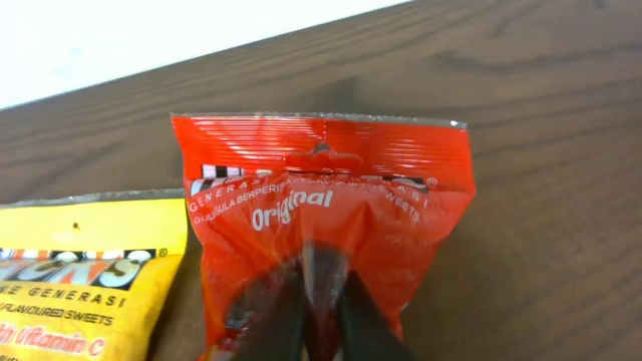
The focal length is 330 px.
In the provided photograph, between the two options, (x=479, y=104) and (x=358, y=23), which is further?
(x=358, y=23)

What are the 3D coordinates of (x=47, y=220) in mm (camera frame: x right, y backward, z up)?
(-122, -146, -19)

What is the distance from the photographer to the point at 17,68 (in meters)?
0.233

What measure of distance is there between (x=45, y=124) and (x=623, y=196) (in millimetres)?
327

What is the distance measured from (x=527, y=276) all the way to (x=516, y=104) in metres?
0.098

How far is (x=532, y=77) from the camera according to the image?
0.189 metres

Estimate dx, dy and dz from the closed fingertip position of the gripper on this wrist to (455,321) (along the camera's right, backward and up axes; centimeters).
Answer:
(5.3, -3.0, -2.0)

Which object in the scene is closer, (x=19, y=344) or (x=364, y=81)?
(x=19, y=344)

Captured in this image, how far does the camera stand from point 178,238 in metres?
0.133

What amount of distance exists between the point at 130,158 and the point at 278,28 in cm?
15.2

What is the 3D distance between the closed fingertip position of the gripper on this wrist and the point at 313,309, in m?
0.022

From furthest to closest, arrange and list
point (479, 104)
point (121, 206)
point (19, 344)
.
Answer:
point (479, 104)
point (121, 206)
point (19, 344)

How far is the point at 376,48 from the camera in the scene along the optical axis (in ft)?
0.718

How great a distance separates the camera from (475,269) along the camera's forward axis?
13.4cm

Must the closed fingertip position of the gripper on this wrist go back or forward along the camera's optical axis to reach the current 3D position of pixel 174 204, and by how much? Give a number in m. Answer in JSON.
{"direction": "forward", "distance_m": 0.041}

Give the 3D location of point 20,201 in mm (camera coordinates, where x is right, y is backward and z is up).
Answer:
(-166, -179, -12)

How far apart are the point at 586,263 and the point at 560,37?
0.498 feet

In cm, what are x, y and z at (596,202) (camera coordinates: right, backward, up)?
(12.5, -14.4, -1.0)

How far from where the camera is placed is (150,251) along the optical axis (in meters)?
0.130

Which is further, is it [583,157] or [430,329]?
[583,157]

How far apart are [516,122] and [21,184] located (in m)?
0.280

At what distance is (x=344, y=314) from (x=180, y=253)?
94 mm

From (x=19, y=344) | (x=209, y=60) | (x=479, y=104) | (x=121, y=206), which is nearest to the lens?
(x=19, y=344)

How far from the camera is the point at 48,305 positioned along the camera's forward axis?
0.115 meters

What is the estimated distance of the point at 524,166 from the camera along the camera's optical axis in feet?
0.518

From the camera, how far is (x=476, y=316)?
12.5cm

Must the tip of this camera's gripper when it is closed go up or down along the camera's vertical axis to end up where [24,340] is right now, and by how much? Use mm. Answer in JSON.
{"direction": "down", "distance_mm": 19}
